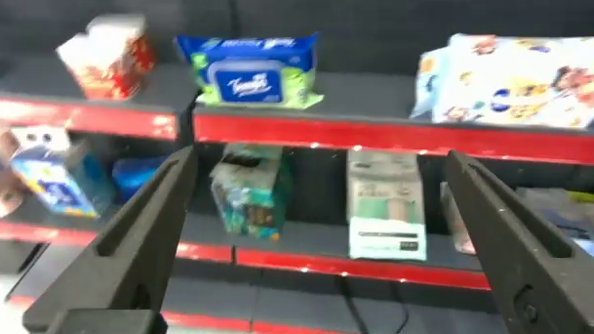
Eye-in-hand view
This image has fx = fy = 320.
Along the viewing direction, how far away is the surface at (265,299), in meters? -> roughly 1.008 m
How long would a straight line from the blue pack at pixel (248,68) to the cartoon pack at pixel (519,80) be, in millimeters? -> roughly 353 mm
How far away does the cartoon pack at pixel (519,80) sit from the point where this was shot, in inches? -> roughly 16.2 in
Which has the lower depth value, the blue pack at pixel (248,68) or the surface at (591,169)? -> the blue pack at pixel (248,68)
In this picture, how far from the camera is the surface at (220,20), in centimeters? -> roughly 67.6 cm
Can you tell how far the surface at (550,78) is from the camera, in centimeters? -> roughly 40.5 cm
